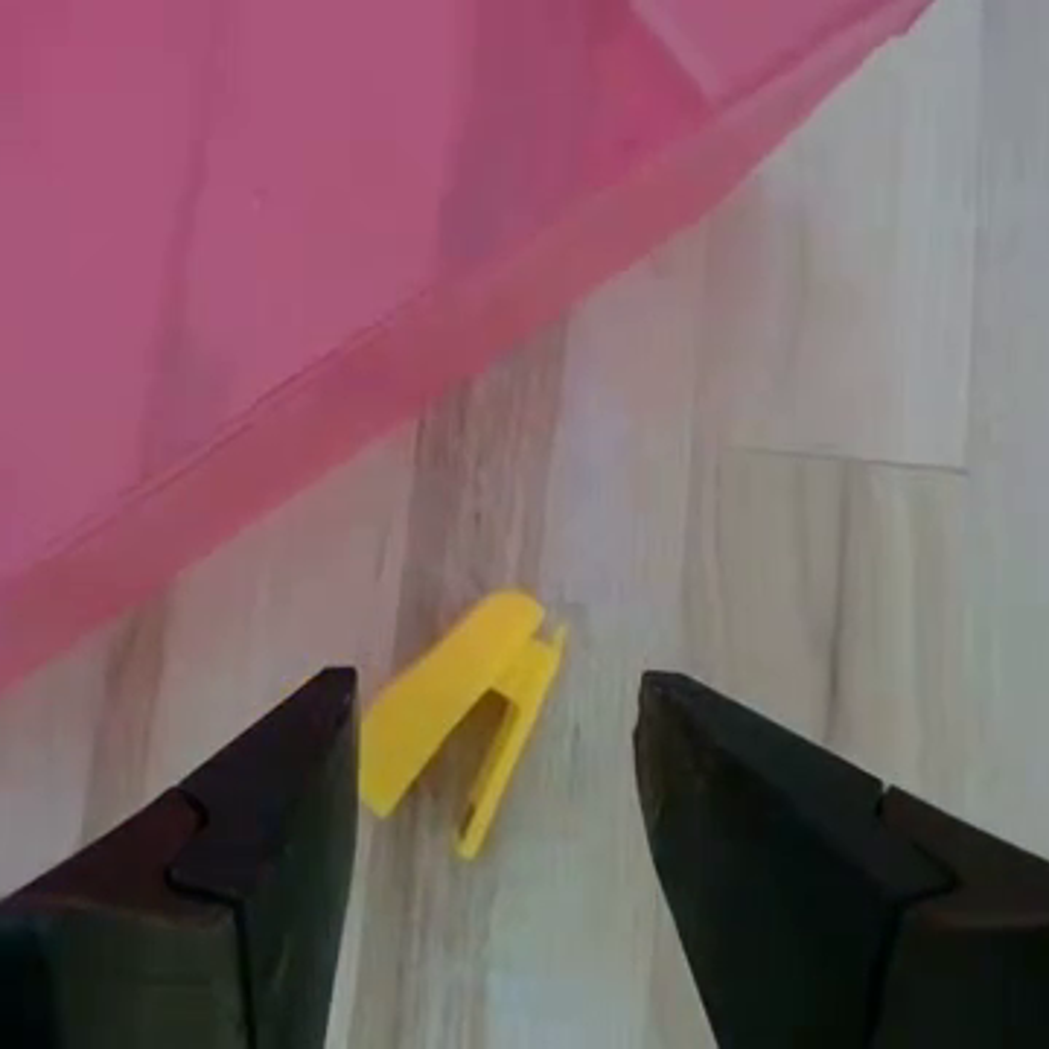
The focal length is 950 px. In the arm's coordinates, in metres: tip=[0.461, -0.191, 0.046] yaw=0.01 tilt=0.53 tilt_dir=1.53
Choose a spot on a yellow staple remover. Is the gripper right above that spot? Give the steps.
Yellow staple remover: pixel (458, 709)
Spot straight below the gripper: (467, 701)
Offset right in the image ≈ -0.002 m
Offset up in the image ≈ -0.002 m
Image right, in the arm's axes = (cos(yaw), sin(yaw)) = (cos(0.01), sin(0.01)) = (1.000, 0.010)
Image up, in the arm's axes = (-sin(yaw), cos(yaw)) = (-0.010, 1.000)
Move = offset right * image right + offset up * image up = -0.002 * (1.000, 0.010) + (-0.002) * (-0.010, 1.000) = (-0.002, -0.002) m
New position = tip + move = (0.461, -0.191) + (-0.002, -0.002) = (0.459, -0.193) m
Length of the move = sqrt((-0.002)^2 + (-0.002)^2) = 0.003 m
Lined up (within 0.02 m)? 0.003 < 0.02, so yes
